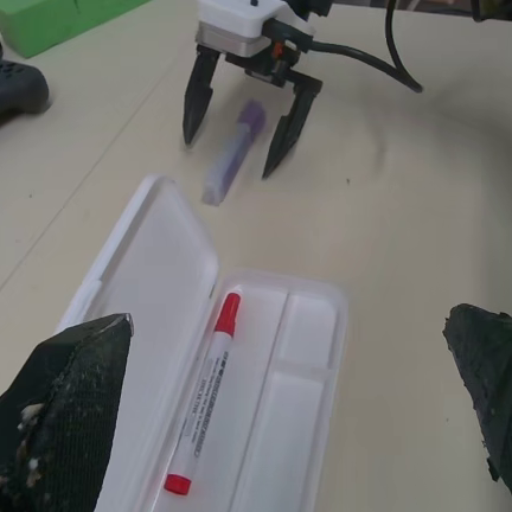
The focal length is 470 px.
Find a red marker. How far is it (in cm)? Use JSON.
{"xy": [184, 462], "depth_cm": 24.6}
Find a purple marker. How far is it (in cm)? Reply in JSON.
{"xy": [251, 119], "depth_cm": 42.3}
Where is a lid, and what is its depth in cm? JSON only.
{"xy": [154, 269], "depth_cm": 25.6}
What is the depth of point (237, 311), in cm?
30.2
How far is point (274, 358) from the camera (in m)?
0.29
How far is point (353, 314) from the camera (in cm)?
30.3
